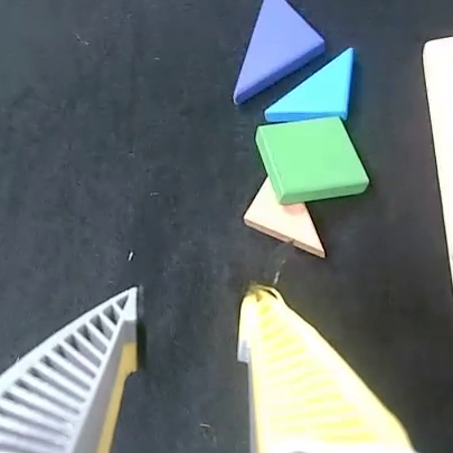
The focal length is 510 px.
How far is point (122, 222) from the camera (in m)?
0.228
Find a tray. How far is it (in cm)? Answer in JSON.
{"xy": [444, 180], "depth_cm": 18.9}
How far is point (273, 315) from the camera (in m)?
0.118
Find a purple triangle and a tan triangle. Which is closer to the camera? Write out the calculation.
Purple triangle: at (280, 40), depth ~ 23.4 cm
Tan triangle: at (286, 227), depth ~ 19.4 cm
Comparison: 19.4 < 23.4
Closer: tan triangle
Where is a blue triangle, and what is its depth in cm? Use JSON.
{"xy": [314, 92], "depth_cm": 21.0}
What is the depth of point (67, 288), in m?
0.225
